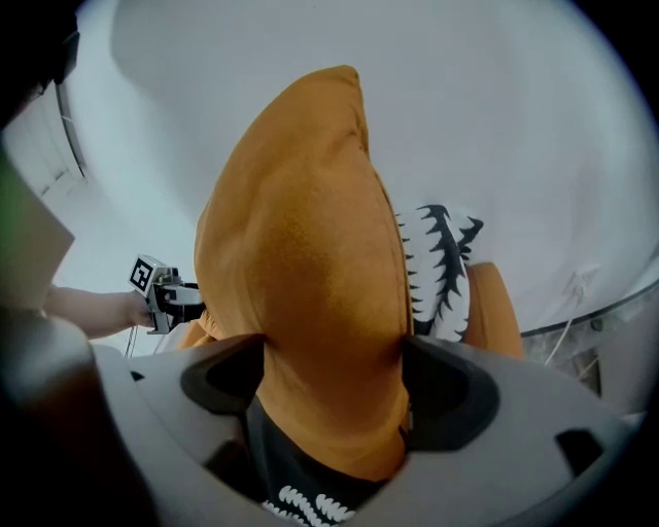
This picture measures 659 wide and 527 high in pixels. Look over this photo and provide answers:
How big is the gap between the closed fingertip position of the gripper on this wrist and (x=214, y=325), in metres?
0.838

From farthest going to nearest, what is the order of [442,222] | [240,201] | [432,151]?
[442,222], [432,151], [240,201]

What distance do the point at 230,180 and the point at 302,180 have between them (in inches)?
2.63

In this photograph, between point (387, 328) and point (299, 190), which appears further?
point (387, 328)

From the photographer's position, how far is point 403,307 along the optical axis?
0.293ft

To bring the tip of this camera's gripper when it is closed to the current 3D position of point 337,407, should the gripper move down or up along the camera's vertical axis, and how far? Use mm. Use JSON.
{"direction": "down", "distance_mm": 42}

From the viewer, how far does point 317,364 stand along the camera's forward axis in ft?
0.261

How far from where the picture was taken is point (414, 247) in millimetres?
147

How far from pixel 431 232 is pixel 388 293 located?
92mm

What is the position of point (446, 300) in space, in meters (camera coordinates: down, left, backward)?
(0.040, -0.122, -0.139)

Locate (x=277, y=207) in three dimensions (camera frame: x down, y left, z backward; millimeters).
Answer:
(-28, 27, -75)

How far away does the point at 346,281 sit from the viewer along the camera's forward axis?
0.247 ft

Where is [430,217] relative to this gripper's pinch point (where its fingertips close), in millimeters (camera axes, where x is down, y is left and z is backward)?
(-99, -110, -34)

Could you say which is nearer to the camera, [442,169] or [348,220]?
[348,220]

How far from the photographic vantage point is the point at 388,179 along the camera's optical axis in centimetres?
15.0

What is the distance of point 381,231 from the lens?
3.51 inches

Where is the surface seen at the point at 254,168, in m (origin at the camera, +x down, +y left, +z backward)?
(-0.057, 0.045, -0.080)

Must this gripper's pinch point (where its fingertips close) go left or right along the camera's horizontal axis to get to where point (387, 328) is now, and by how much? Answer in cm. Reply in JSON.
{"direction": "right", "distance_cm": 4.3}

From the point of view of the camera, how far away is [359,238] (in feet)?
0.242

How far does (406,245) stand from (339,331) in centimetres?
11.3

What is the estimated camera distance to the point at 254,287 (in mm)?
83

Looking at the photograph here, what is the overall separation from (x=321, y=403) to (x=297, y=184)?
13.3 cm

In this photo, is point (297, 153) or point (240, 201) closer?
point (297, 153)

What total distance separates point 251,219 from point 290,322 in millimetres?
64

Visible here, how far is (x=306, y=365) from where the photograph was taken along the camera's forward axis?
0.078 meters

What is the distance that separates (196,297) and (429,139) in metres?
0.398

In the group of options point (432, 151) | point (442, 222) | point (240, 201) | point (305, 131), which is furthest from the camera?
point (442, 222)
